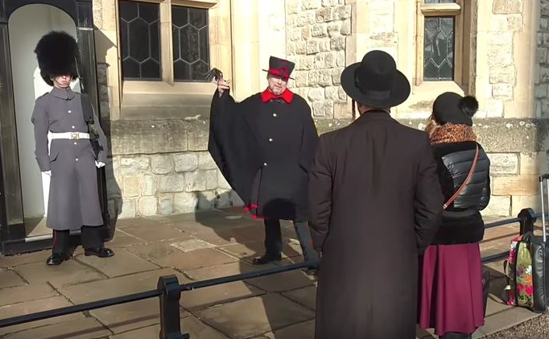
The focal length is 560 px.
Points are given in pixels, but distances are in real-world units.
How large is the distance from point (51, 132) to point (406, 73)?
14.2 ft

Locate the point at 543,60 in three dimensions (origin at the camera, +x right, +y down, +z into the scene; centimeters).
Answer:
(332, -134, 695)

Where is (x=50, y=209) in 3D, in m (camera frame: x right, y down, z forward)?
(-1.93, 0.35, 4.82)

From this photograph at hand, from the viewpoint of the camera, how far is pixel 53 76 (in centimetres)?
477

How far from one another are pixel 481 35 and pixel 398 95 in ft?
16.6

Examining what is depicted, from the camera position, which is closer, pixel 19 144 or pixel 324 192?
pixel 324 192

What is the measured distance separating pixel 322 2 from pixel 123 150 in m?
3.16

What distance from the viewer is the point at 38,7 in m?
5.77

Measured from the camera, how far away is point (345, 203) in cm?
228

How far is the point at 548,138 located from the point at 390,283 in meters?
5.49

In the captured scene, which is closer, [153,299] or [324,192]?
[324,192]

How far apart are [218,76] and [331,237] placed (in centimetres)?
247

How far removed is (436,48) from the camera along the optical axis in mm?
7442

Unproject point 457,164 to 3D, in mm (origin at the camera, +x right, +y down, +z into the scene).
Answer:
(960, -25, 2951)

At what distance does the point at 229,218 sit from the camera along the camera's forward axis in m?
6.87

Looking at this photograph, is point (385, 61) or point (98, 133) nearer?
point (385, 61)

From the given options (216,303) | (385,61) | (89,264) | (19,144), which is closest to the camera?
(385,61)

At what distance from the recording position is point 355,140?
227 cm

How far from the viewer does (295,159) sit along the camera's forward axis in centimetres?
451

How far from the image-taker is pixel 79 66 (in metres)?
5.13

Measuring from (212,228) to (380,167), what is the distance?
14.0 feet

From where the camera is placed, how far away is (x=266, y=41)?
7.87 meters

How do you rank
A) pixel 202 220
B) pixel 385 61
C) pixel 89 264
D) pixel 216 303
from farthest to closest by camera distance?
pixel 202 220 > pixel 89 264 > pixel 216 303 > pixel 385 61
